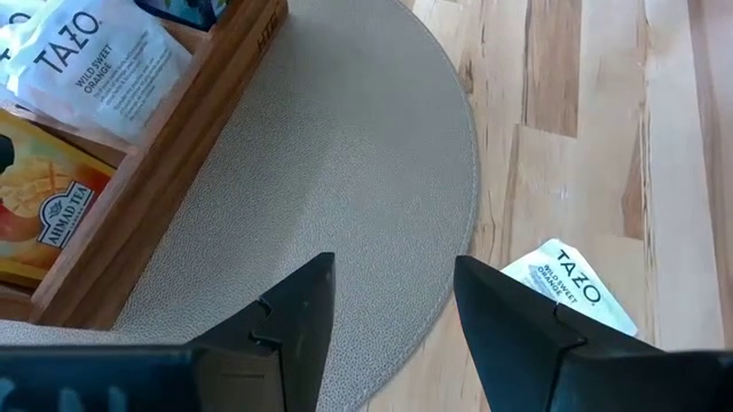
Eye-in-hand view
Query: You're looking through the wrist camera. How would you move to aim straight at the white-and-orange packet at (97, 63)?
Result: 140 millimeters to the left / 61 millimeters up.
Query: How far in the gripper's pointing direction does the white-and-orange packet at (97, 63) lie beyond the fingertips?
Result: Roughly 92 millimeters.
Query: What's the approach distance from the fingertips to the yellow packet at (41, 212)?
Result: Roughly 63 millimeters.
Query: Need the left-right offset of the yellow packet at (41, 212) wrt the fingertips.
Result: 162 millimeters to the left.
